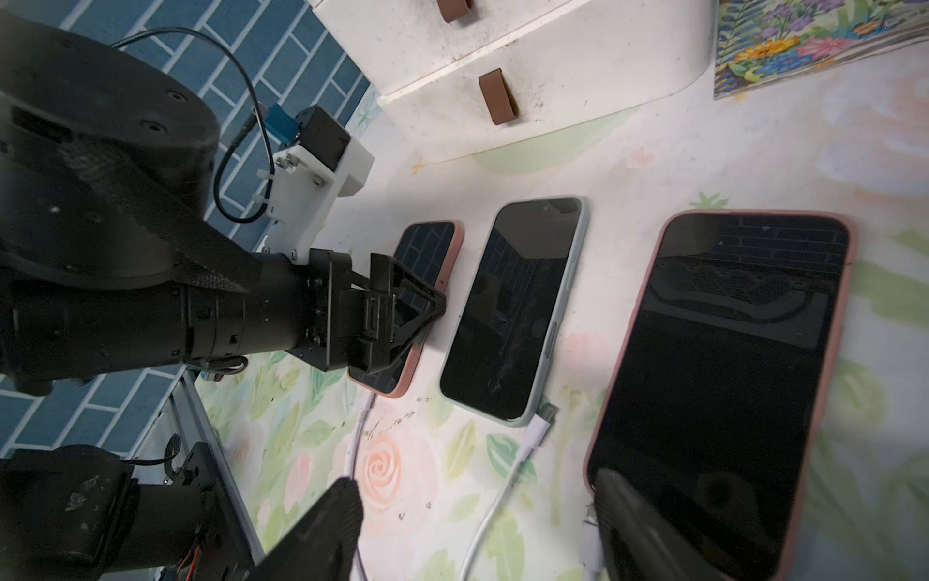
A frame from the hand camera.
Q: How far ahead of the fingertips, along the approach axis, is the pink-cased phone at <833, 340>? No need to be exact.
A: 5 centimeters.
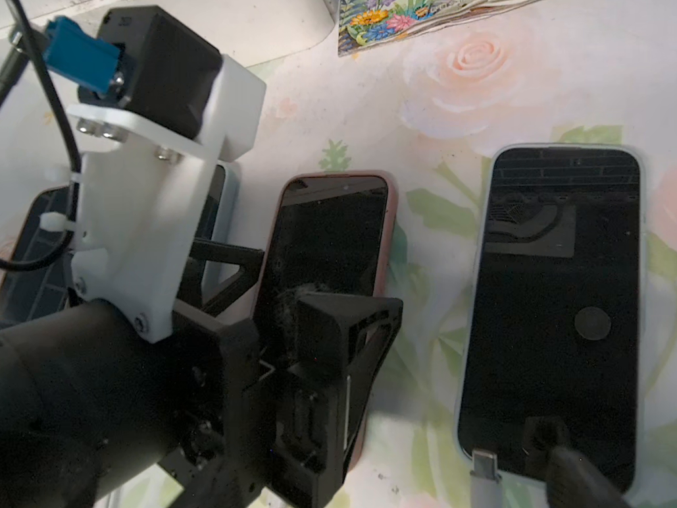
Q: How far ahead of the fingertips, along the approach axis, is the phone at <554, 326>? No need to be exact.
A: 10 centimeters.
